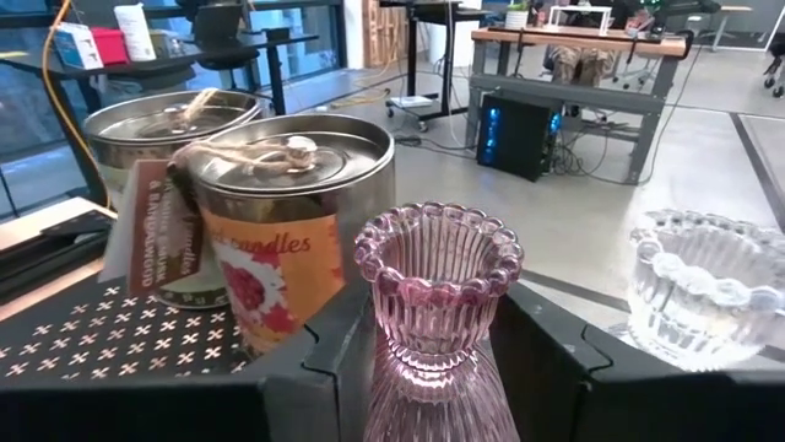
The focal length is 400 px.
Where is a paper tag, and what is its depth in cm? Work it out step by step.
Location: (153, 251)
Opposite edges: (144, 294), (172, 182)
Span in the image = √((172 - 144)² + (294 - 182)²) = 115 px
Real span ≈ 4.2 cm
Depth = focal length · real span / span in the image = 400 · 4.2 / 115 = 14.6 cm
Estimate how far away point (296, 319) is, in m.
0.146
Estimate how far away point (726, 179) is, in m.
2.522
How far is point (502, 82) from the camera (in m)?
2.528
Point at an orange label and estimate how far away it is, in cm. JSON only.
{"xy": [279, 258], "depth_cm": 13.1}
